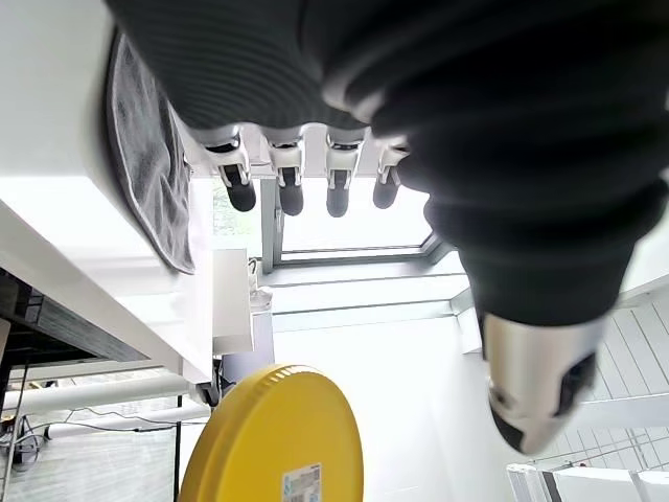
Could you estimate how far the point at (x=236, y=146) is from the camera? -> 10.7 centimeters
Could you estimate how far the point at (x=353, y=109) is from the camera? -> 7.1 centimeters
Could you estimate how far the point at (x=316, y=105) is from the camera? -> 8.3 centimeters
